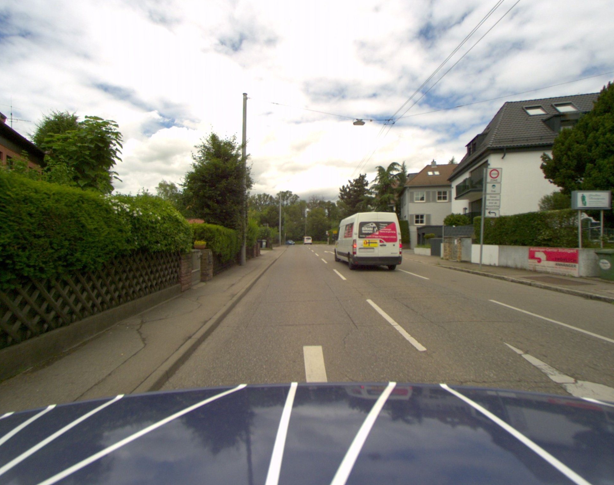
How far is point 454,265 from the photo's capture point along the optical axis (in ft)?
45.2

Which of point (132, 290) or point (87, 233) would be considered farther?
point (132, 290)

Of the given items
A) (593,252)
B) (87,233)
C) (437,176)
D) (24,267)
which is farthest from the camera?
(437,176)

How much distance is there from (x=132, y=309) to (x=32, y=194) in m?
2.50

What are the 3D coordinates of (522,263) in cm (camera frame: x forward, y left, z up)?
(1218, -868, -83)

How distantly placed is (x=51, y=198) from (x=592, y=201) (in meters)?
13.7

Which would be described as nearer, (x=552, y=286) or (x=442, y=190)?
(x=552, y=286)

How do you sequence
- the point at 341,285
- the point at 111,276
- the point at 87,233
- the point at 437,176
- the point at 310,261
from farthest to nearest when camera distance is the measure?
the point at 437,176, the point at 310,261, the point at 341,285, the point at 111,276, the point at 87,233

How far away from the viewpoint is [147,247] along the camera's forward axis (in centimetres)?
511

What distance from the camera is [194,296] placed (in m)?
7.46

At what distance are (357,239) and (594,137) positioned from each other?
29.1ft

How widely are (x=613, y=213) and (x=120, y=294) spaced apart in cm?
1518

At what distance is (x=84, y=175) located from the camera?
1054 cm

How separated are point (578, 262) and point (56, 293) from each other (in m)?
13.4

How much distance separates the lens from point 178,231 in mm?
6501

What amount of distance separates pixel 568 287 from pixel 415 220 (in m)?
30.8

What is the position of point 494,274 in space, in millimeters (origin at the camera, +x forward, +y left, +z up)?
(11071, -6885, -1166)

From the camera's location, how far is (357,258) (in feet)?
36.9

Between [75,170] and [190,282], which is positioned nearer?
[190,282]

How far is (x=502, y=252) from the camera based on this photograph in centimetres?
1322

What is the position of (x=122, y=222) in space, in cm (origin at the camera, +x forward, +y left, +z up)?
(440, 288, 31)

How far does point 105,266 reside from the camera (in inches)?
160

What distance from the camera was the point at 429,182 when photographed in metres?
37.3
